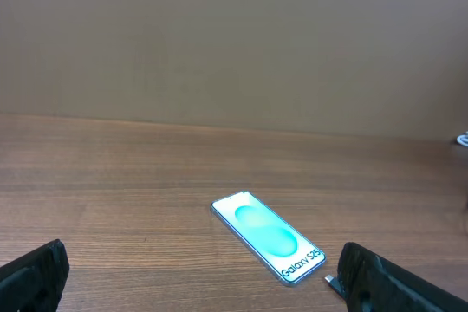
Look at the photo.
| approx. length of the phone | 0.143 metres. |
